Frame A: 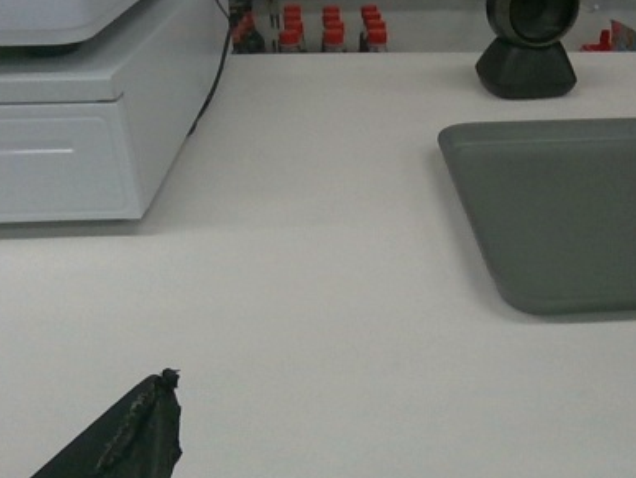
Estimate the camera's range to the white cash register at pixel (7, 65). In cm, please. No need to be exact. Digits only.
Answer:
44
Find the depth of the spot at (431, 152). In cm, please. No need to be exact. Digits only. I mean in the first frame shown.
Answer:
58
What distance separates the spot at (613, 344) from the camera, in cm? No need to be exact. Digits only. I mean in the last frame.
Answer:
35
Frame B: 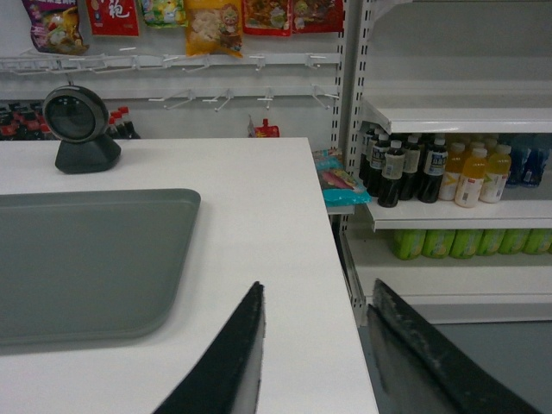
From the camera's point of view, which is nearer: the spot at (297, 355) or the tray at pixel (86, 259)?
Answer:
spot at (297, 355)
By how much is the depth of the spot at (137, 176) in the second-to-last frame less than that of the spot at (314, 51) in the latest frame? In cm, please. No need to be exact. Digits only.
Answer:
69
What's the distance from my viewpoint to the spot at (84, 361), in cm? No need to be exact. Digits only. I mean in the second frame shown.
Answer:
27
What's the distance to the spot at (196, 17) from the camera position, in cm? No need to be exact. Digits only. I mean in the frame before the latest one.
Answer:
64
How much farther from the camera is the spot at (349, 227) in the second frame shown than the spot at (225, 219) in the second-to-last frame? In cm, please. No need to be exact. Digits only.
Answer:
99
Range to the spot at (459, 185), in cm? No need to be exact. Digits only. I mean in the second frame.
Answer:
111
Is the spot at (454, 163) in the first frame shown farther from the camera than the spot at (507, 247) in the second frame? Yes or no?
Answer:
no
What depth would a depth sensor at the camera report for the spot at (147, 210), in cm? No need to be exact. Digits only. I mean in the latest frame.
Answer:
47
